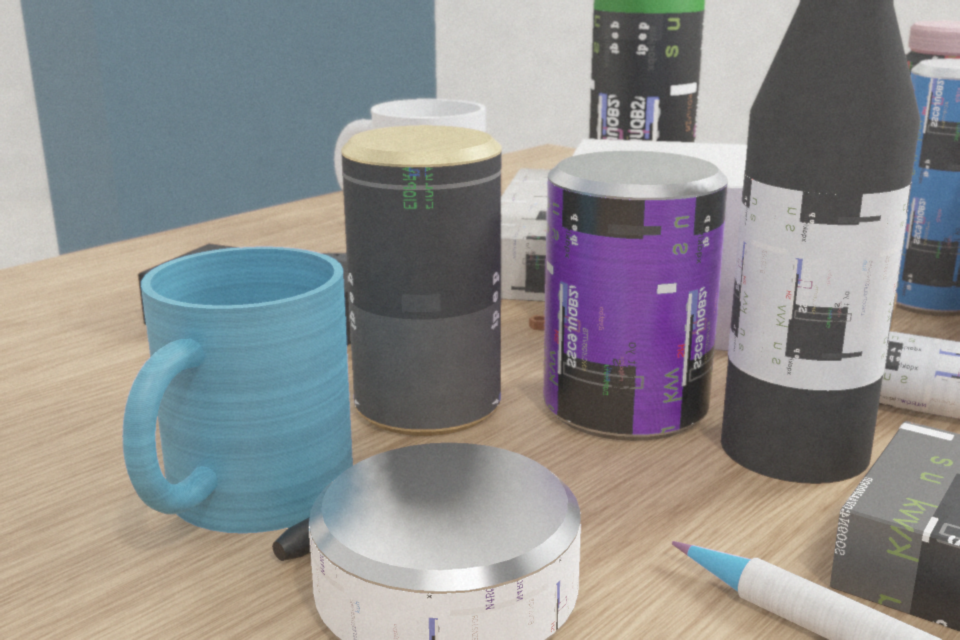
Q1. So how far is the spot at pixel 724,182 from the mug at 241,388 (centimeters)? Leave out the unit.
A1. 20.6

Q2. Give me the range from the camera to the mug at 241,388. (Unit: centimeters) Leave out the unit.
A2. 35.3

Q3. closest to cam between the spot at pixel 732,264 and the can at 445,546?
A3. can at 445,546

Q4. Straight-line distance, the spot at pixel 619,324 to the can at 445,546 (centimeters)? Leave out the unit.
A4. 14.7

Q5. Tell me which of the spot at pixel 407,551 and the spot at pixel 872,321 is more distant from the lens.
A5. spot at pixel 872,321

